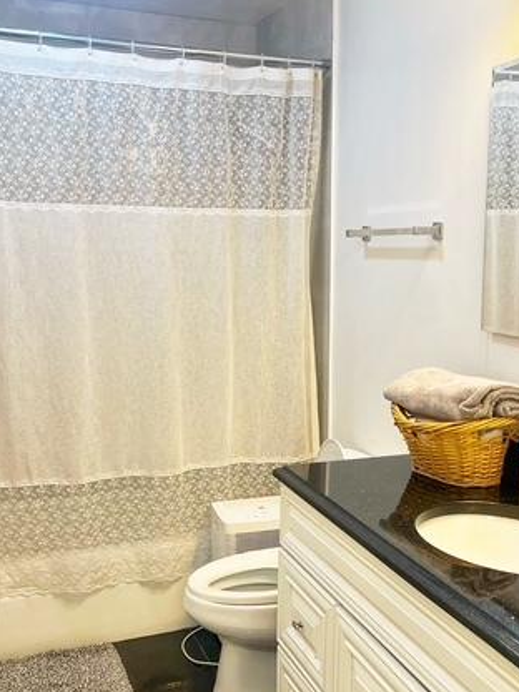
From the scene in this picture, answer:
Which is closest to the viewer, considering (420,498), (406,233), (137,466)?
(420,498)

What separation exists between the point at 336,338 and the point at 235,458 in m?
0.58

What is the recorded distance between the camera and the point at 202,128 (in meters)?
2.63

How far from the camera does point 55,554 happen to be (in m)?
2.67

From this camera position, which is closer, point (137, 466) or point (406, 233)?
point (406, 233)

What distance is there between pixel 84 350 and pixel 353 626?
1.39 m

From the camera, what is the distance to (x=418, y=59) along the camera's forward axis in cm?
224

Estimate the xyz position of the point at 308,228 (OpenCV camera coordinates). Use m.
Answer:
(0.18, -0.42, 2.77)

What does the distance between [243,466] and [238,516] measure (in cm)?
25

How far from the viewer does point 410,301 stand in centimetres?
233

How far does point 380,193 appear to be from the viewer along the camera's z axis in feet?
8.11

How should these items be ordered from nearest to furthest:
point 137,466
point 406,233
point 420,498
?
point 420,498 → point 406,233 → point 137,466

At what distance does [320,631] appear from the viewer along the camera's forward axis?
1.71m

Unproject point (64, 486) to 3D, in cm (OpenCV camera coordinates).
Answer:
(-67, 48, 263)

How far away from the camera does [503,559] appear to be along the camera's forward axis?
1571 mm

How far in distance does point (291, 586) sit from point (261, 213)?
1.36 meters

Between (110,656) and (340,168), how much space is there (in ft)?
6.22

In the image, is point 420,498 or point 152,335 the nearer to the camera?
point 420,498

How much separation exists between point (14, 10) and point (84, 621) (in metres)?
2.28

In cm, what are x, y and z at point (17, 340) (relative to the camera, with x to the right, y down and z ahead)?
(-77, -2, 250)

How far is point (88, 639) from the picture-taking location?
2758mm

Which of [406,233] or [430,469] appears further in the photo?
[406,233]

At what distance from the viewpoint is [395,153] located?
93.7 inches
